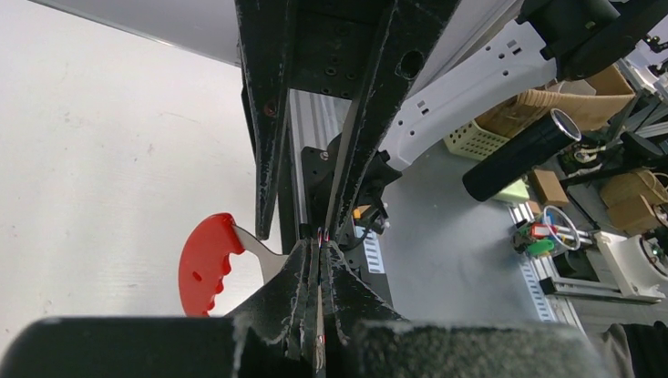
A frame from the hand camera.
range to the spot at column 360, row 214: 596 millimetres
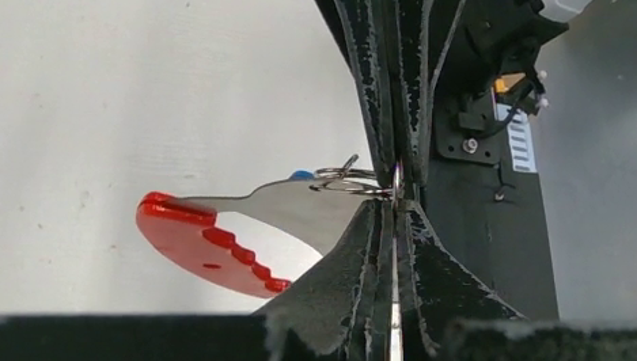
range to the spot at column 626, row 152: 618 millimetres
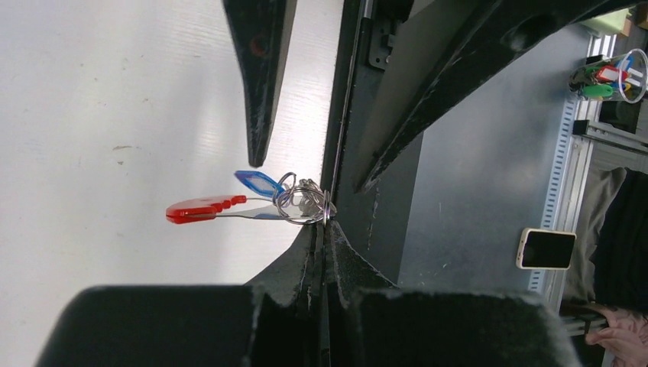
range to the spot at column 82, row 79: 327 millimetres
